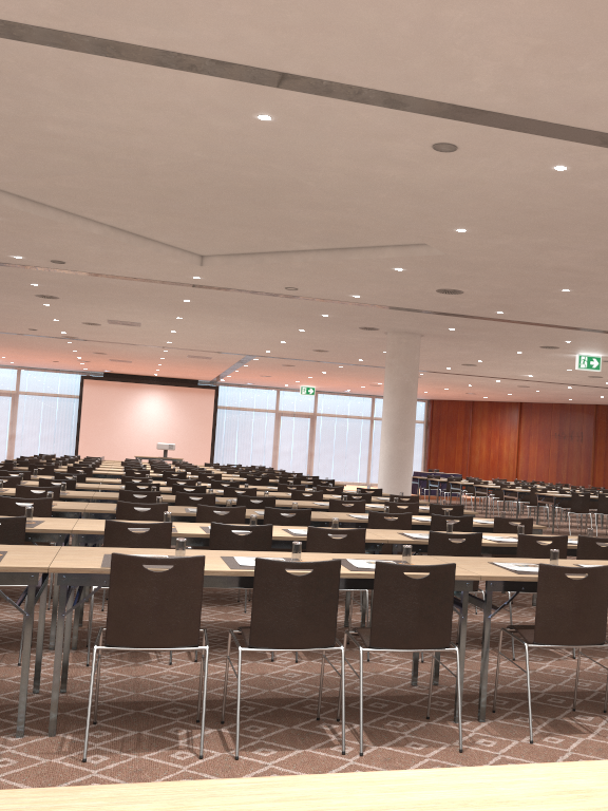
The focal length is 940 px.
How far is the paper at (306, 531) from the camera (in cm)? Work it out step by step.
Edges: (285, 531), (331, 530)
Real span ~ 36.6 cm
Apparent span = sqrt((331 - 285)**2 + (531 - 530)**2) = 46 px
Depth = focal length * real span / apparent span = 940 * 36.6 / 46 = 747.9 cm
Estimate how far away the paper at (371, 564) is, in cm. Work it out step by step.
Edges: (341, 561), (395, 563)
Real span ~ 31.7 cm
Apparent span = sqrt((395 - 341)**2 + (563 - 561)**2) = 54 px
Depth = focal length * real span / apparent span = 940 * 31.7 / 54 = 551.8 cm
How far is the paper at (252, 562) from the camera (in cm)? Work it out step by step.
Edges: (234, 557), (284, 560)
Real span ~ 28.3 cm
Apparent span = sqrt((284 - 234)**2 + (560 - 557)**2) = 50 px
Depth = focal length * real span / apparent span = 940 * 28.3 / 50 = 532.0 cm
